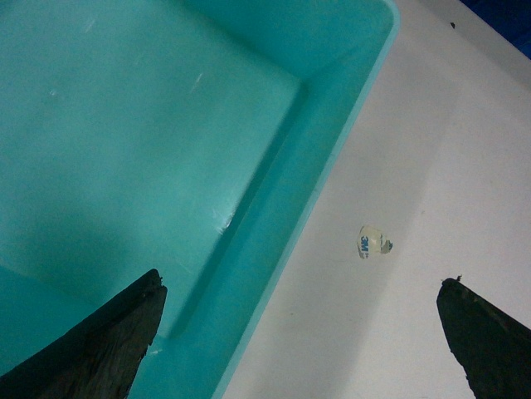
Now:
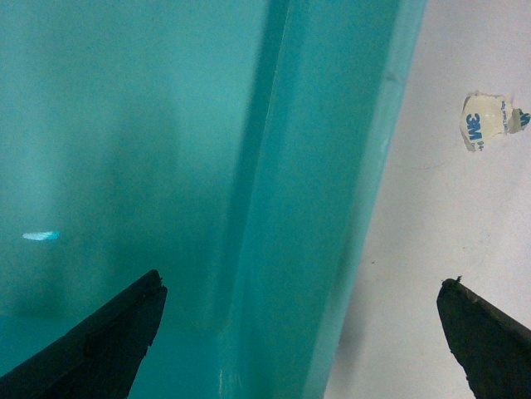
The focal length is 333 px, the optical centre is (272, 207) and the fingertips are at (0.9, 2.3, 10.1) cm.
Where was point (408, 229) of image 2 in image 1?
[318, 297]
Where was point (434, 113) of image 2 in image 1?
[344, 231]
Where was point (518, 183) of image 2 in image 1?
[385, 284]
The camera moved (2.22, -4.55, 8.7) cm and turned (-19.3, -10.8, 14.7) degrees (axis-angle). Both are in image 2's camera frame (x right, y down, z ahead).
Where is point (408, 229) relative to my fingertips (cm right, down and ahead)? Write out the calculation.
Same point in image 1: (318, 297)
Lens distortion: small
With the camera's turn undone = (318, 297) rotated by (19.3, 10.8, -14.7) degrees = (390, 162)
Parallax in y = 162 - 229 = -67 px
Pixels from centre = 162 - 207 = -45 px
Depth = (focal length * move down - pixels from centre * move ahead) / parallax = (333 * (-4.55) - (-45) * 8.7) / (-67) = (-1515.15 - (-391.5)) / (-67) = -1123.65 / (-67) = 16.8 cm
Right of the camera = (x - centre x) * depth / focal length = (408 - 272) * 16.8 / 333 = 6.9 cm
Down from the camera = (y - centre y) * depth / focal length = (229 - 207) * 16.8 / 333 = 1.1 cm
Offset = (right, down, depth) - fingertips = (6.9, 1.1, 16.8) - (0.9, 2.3, 10.1) = (6.0, -1.2, 6.7) cm
Would the fingertips close on that exact spot? no
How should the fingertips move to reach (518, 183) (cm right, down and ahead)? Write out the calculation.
Same point in image 1: (385, 284)
Lens distortion: small
With the camera's turn undone = (385, 284) rotated by (19.3, 10.8, -14.7) degrees = (462, 131)
Parallax in x = 462 - 518 = -56 px
Pixels from centre = 462 - 272 = 190 px
Depth = (focal length * move right - pixels from centre * move ahead) / parallax = (333 * 2.22 - 190 * 8.7) / (-56) = (739.26 - 1653) / (-56) = -913.74 / (-56) = 16.3 cm
Right of the camera ≈ 12.2 cm
Down from the camera ≈ -1.2 cm
Offset = (right, down, depth) - fingertips = (12.2, -1.2, 16.3) - (0.9, 2.3, 10.1) = (11.3, -3.5, 6.2) cm
Would the fingertips close on that exact spot? no
